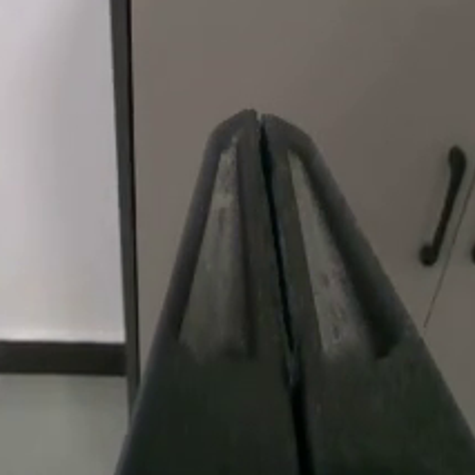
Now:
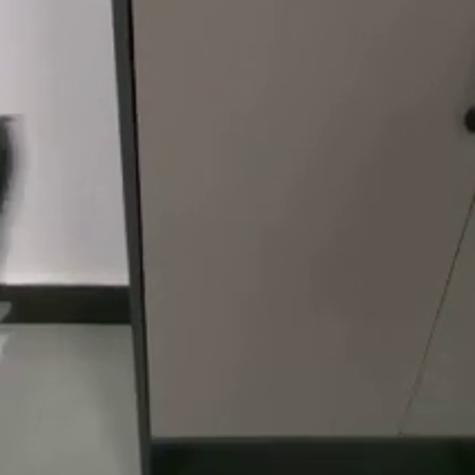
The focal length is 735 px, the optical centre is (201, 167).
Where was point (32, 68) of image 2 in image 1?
[38, 157]
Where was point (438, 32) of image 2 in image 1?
[396, 190]
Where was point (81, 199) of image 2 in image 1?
[80, 267]
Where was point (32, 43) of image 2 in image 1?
[39, 136]
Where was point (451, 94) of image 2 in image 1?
[409, 232]
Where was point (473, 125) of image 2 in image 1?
[428, 259]
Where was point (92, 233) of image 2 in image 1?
[89, 295]
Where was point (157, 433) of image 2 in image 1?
out of view
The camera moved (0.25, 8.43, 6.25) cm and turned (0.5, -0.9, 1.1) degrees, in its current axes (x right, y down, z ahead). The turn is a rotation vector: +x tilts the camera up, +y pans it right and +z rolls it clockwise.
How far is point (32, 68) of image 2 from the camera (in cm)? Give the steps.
Match in image 1: (38, 157)
Lens distortion: small
Without the rotation = (38, 157) rotated by (-0.5, 0.9, -1.1) degrees = (50, 166)
Disparity in y = 166 − 68 = 98 px
Pixels from centre = 166 − 167 = -1 px
Depth = (focal length × move down − pixels from centre × move ahead) / disparity = (735 × 8.43 − (-1) × 6.25) / 98 = (6196.05 − (-6.25)) / 98 = 6202.3 / 98 = 63.3 cm
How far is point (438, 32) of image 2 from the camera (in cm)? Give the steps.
Match in image 1: (396, 190)
Lens distortion: small
Without the rotation = (396, 190) rotated by (-0.5, 0.9, -1.1) degrees = (409, 193)
Disparity in y = 193 − 32 = 161 px
Pixels from centre = 193 − 167 = 26 px
Depth = (focal length × move down − pixels from centre × move ahead) / disparity = (735 × 8.43 − 26 × 6.25) / 161 = (6196.05 − 162.5) / 161 = 6033.55 / 161 = 37.5 cm
